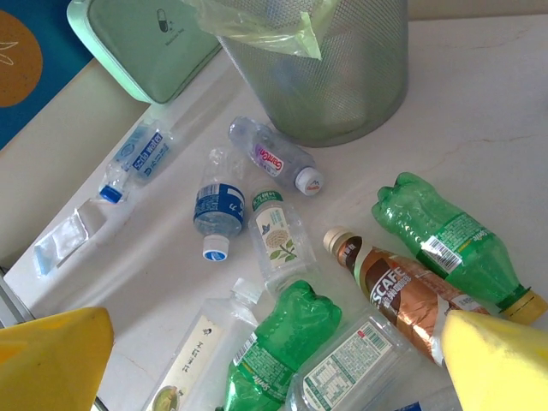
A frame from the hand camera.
(1) i need the depth for the point at 257,108
Round it. Say it as you would aloud.
Solution: twenty-three inches
(2) distance from the point at 348,180 to the point at 335,284? Round it. Say it as you would aloud.
Solution: five inches
(3) The point at 185,166 — depth? Round it. Say it as you would aloud.
Solution: twenty-three inches
